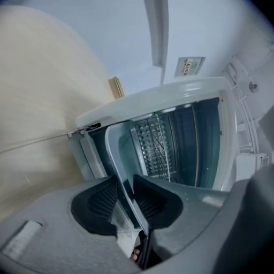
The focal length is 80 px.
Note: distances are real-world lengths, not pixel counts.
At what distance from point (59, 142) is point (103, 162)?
79 mm

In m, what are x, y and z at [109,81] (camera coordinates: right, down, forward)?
(-0.163, -0.344, 0.425)

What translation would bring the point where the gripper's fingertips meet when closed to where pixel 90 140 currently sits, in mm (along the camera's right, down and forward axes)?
(-65, -46, 1)

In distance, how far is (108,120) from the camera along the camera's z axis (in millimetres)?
103

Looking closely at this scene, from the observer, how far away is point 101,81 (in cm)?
30.5

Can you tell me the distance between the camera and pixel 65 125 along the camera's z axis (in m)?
0.103

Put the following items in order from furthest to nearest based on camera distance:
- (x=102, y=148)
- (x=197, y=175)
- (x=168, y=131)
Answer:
(x=168, y=131), (x=197, y=175), (x=102, y=148)

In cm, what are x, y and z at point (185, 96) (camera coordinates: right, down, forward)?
(6.4, -5.1, 9.1)

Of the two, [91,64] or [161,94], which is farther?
[91,64]

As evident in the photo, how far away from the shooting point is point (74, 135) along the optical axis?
115 mm

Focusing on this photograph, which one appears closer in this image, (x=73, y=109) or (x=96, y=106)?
(x=73, y=109)

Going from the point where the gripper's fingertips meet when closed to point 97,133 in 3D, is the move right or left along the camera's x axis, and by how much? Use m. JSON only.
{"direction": "left", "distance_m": 0.058}

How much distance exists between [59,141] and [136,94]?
127 mm

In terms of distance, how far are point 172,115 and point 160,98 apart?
27.1cm

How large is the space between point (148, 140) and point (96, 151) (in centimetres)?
26.9

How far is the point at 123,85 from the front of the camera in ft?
4.255

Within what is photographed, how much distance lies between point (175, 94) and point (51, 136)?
0.569ft

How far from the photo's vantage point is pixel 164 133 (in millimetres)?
354

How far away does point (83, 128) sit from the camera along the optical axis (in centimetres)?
10.5

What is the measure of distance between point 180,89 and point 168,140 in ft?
0.976

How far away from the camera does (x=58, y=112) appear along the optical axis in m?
0.091

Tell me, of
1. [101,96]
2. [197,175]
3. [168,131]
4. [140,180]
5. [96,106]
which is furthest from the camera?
[168,131]

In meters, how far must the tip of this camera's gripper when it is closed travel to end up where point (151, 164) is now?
0.299

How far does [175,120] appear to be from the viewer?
1.069ft

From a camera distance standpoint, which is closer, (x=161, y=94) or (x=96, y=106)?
(x=161, y=94)

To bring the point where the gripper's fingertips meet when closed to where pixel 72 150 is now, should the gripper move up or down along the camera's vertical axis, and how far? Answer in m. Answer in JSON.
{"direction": "up", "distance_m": 0.030}

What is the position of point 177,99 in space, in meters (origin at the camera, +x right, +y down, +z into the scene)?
(0.053, -0.047, 0.094)
